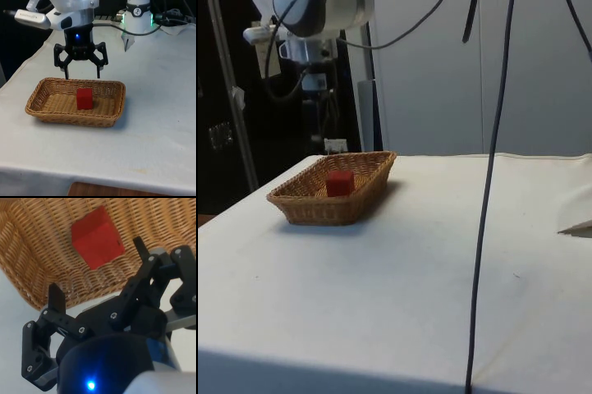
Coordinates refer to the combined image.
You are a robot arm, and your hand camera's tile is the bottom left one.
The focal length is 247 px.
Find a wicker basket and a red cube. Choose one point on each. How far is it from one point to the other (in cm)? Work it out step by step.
Wicker basket: at (16, 259), depth ≈ 34.8 cm
Red cube: at (97, 237), depth ≈ 30.6 cm
Offset in the image plane ≈ 10.9 cm
Depth offset = 34.8 - 30.6 = 4.2 cm
Total distance = √(offset in the image plane² + depth offset²) = √(10.9² + 4.2²) = 11.7 cm
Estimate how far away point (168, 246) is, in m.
0.352
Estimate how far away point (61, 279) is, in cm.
39.9
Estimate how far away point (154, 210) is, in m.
0.335
